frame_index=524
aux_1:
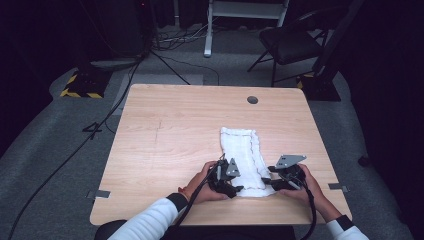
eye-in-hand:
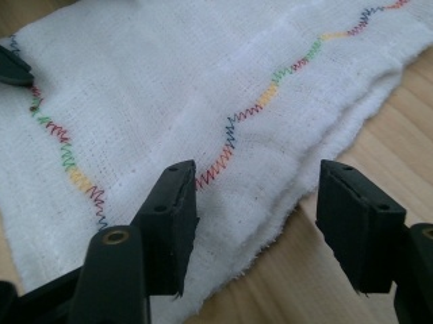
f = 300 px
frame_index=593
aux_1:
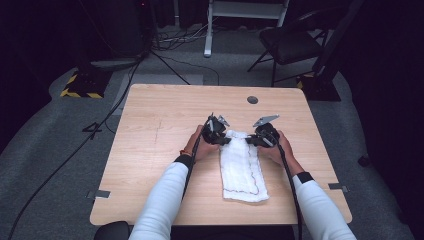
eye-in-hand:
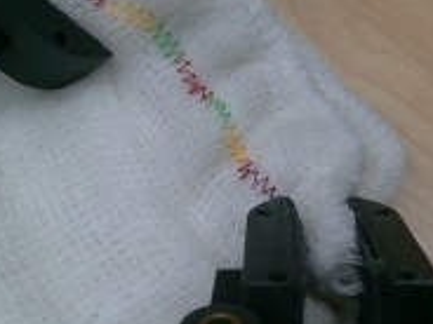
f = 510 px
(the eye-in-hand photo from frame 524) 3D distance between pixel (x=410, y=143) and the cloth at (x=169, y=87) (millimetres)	111
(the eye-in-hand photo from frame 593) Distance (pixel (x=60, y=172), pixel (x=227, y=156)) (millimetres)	32
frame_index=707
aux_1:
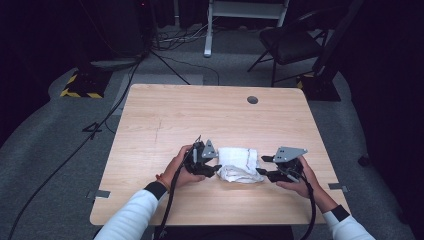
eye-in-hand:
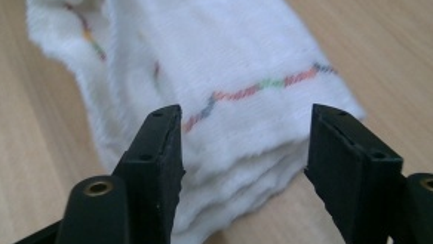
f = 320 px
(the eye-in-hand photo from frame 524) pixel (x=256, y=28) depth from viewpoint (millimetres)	147
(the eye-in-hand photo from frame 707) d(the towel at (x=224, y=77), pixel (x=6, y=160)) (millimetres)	111
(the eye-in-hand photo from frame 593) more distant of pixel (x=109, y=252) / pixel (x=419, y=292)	pixel (x=109, y=252)
